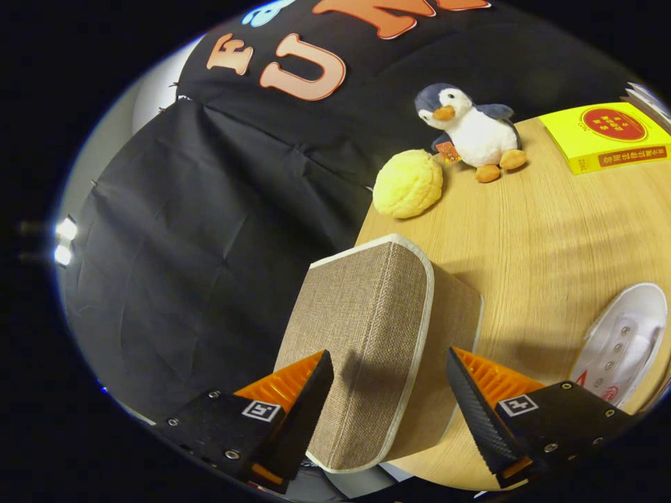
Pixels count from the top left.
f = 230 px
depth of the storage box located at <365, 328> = 15.8 cm
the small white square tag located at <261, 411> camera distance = 6.7 cm
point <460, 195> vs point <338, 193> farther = point <338, 193>
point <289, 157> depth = 96.3 cm
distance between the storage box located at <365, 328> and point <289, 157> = 100.9 cm
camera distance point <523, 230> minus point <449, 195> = -17.9 cm
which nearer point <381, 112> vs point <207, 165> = point <381, 112>
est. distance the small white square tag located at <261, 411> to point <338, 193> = 104.8 cm
